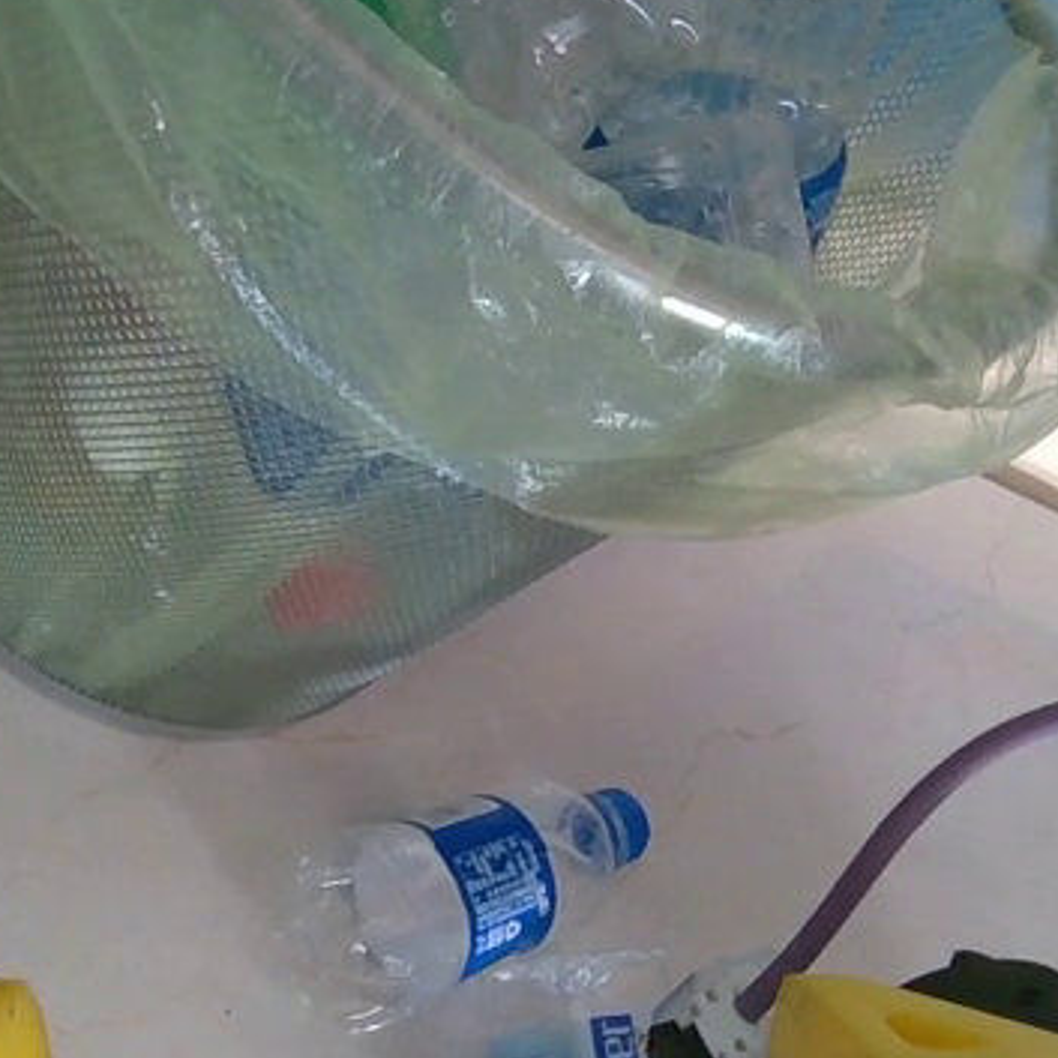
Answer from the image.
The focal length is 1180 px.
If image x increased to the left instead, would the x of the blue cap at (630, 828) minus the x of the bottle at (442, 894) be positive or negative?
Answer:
Negative.
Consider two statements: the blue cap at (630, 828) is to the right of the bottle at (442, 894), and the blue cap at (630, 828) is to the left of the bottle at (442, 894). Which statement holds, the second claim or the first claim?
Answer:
The first claim.
